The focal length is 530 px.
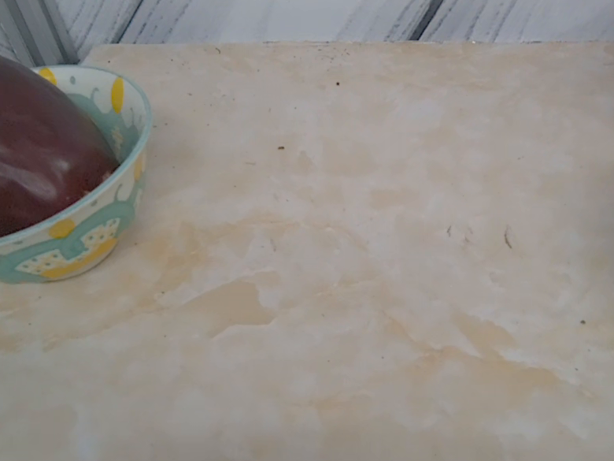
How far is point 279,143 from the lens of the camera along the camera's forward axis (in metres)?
0.309

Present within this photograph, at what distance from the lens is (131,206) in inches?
9.40

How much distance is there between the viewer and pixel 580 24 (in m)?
0.380

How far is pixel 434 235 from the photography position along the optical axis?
252 mm

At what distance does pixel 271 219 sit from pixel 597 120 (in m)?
0.193

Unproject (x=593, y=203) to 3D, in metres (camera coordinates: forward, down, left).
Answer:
(0.259, -0.011, -0.140)

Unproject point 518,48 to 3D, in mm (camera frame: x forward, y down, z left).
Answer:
(365, -110, -141)

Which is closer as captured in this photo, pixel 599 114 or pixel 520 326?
pixel 520 326

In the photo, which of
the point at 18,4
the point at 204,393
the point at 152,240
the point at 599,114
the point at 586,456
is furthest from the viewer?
the point at 18,4

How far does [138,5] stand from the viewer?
1.359ft

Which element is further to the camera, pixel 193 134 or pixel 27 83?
pixel 193 134

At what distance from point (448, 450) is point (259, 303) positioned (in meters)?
0.098

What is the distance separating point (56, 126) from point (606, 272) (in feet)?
0.790

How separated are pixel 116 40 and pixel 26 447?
0.318m

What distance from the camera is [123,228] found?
0.242 meters

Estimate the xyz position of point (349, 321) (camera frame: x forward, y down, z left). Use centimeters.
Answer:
(22.2, 3.8, -1.9)

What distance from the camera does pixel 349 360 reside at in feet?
0.685

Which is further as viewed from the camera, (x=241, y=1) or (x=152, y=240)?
(x=241, y=1)

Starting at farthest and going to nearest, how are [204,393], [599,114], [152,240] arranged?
[599,114], [152,240], [204,393]

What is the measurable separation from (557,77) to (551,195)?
0.107 metres

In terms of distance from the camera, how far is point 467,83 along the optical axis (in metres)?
0.339

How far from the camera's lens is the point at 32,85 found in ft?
0.769

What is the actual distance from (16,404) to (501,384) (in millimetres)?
191
